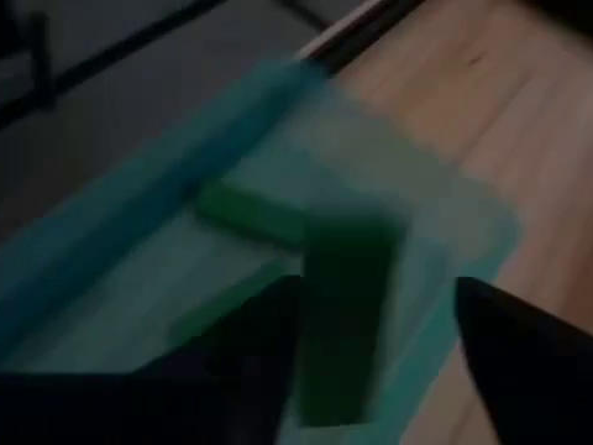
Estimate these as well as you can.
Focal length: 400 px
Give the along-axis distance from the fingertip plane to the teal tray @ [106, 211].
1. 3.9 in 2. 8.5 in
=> 1. 3.9 in
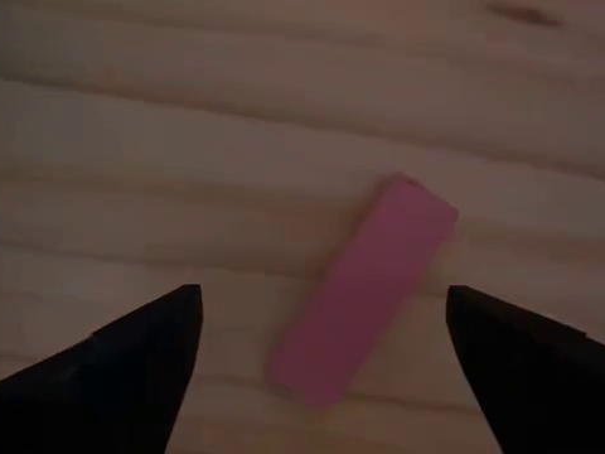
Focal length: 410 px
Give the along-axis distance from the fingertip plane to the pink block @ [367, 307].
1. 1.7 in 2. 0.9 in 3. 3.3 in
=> 2. 0.9 in
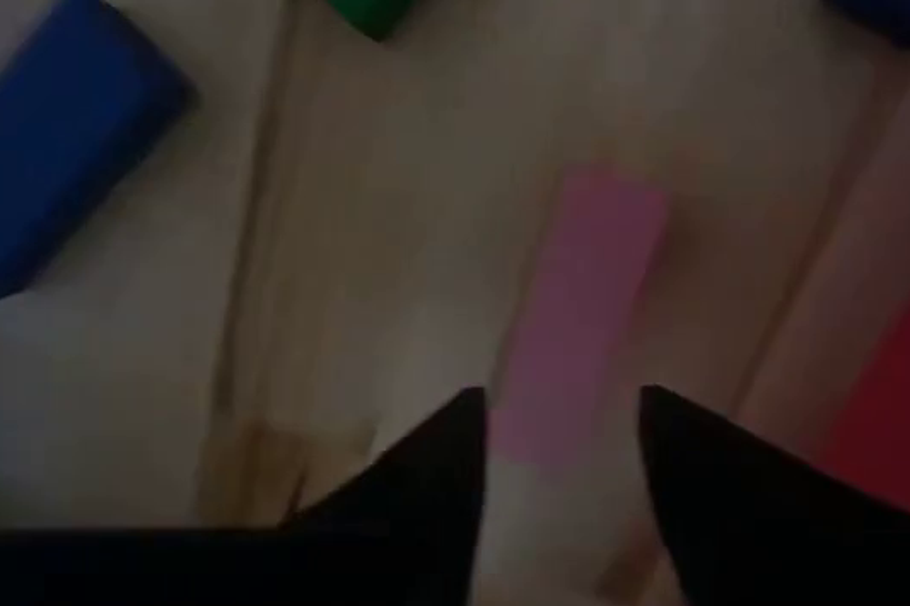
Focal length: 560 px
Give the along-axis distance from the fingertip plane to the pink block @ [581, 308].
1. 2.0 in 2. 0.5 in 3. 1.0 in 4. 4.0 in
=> 3. 1.0 in
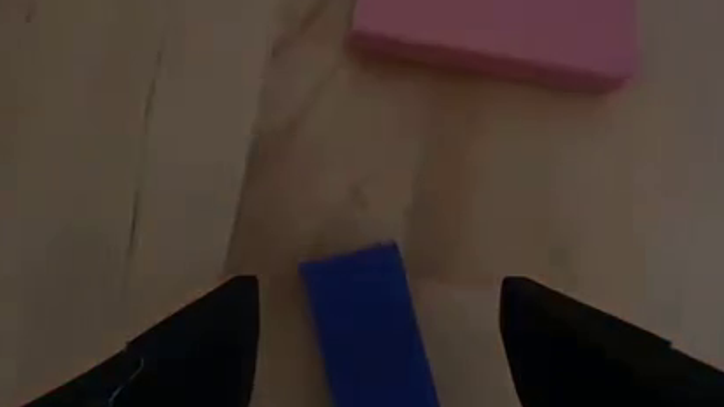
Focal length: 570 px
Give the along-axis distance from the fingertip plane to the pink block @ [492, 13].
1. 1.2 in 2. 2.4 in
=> 2. 2.4 in
